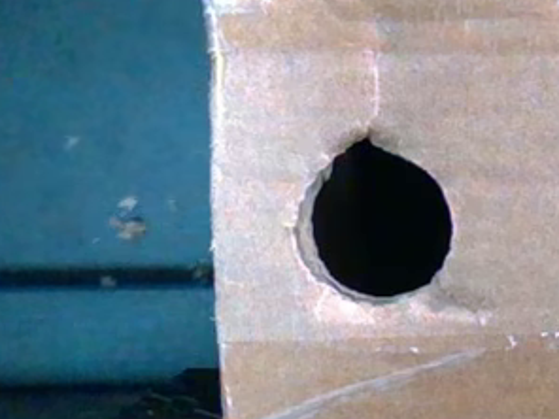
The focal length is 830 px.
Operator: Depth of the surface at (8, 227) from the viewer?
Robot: 0.331 m
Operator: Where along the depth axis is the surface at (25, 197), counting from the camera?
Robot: 0.329 m
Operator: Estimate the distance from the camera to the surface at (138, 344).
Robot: 0.321 m
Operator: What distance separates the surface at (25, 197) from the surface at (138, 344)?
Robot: 0.070 m
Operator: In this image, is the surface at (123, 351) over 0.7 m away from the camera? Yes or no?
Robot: no
